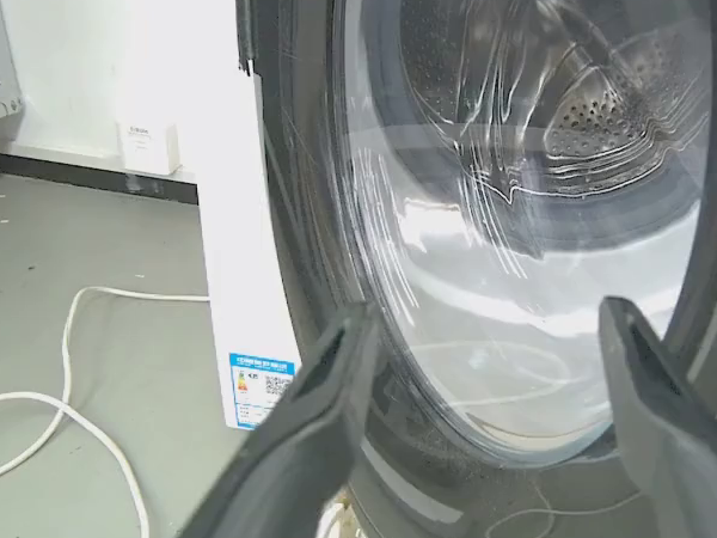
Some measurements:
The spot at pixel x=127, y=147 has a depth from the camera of 1207mm.
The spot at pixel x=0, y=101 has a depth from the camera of 1196mm.
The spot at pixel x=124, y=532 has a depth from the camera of 632mm.
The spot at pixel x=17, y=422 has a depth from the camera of 763mm.
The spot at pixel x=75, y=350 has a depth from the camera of 873mm.
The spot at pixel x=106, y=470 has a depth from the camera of 698mm.
